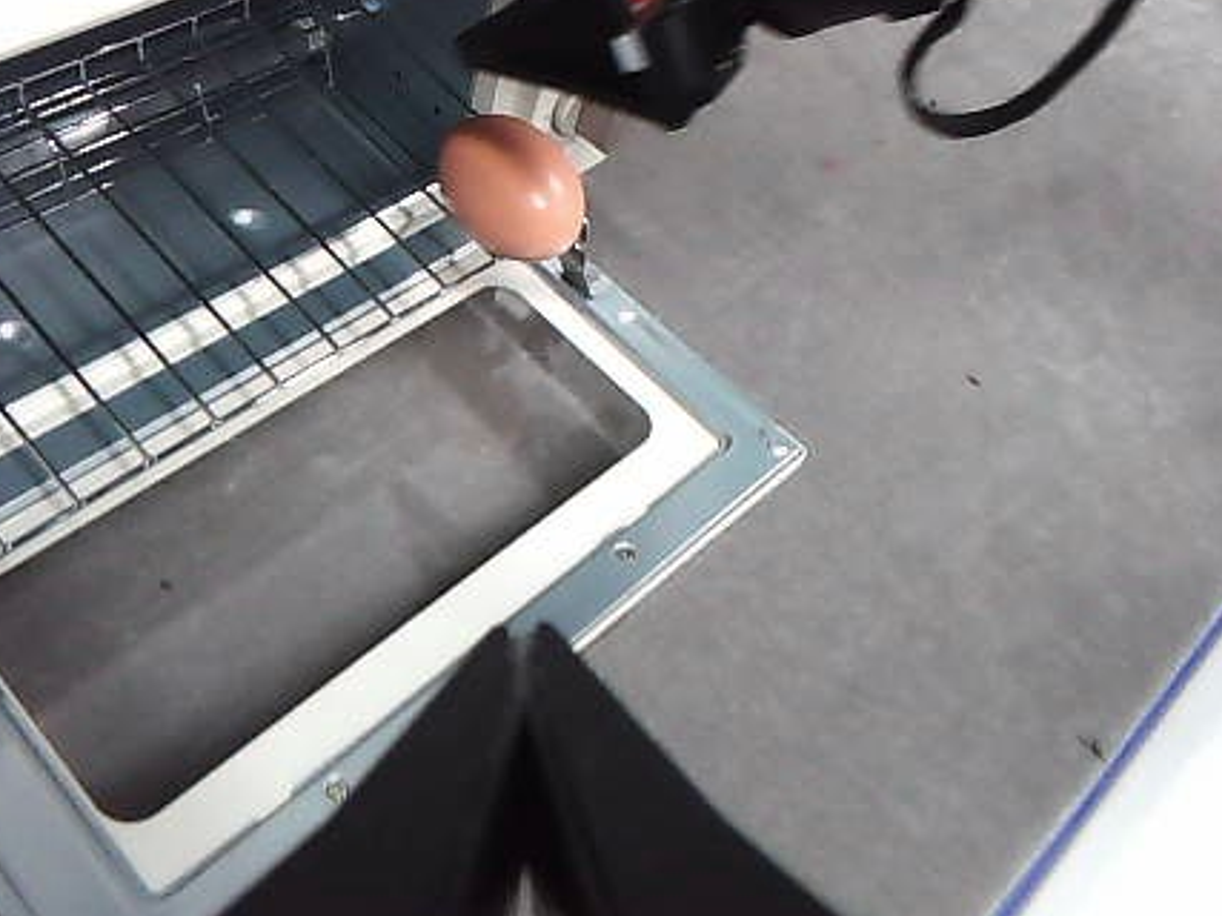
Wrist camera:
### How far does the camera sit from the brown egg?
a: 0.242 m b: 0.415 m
b: 0.415 m

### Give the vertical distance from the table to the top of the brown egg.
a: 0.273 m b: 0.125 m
b: 0.125 m

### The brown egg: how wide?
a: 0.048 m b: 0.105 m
a: 0.048 m

